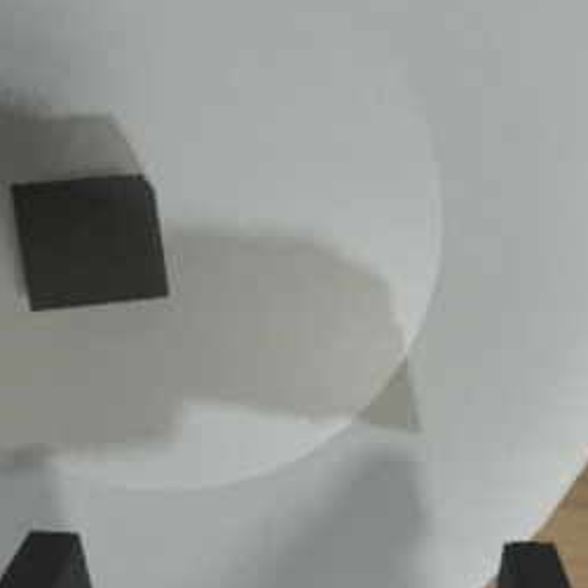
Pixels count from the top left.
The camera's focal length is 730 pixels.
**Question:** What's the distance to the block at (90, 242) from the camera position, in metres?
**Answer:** approximately 0.155 metres

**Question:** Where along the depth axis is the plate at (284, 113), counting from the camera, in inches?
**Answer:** approximately 7.2 inches

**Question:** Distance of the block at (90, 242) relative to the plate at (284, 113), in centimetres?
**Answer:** approximately 5.9 centimetres

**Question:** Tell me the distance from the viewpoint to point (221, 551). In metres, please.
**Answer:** approximately 0.178 metres

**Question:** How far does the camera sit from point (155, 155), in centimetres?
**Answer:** approximately 18.1 centimetres

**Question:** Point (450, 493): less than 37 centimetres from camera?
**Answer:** yes

